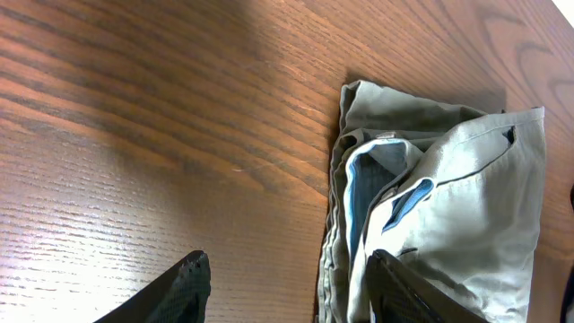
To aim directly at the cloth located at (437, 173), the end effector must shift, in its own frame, down.
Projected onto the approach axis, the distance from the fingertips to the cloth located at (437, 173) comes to 10.7 centimetres.
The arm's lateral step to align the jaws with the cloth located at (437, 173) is 10.3 centimetres right.
